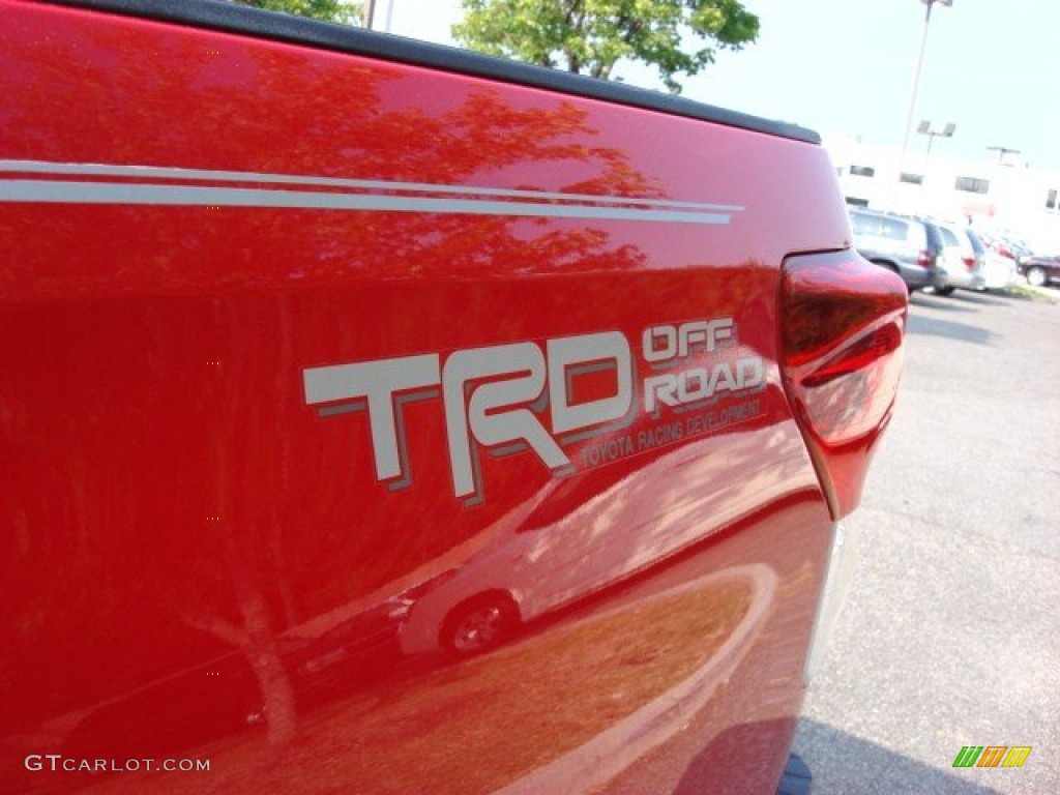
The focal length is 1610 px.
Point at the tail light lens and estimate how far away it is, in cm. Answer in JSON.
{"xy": [841, 362], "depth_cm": 212.9}
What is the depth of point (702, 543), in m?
1.928
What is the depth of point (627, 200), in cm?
182.6
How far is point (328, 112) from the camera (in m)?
1.585
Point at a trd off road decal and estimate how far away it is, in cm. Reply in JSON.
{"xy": [551, 396], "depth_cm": 171.9}
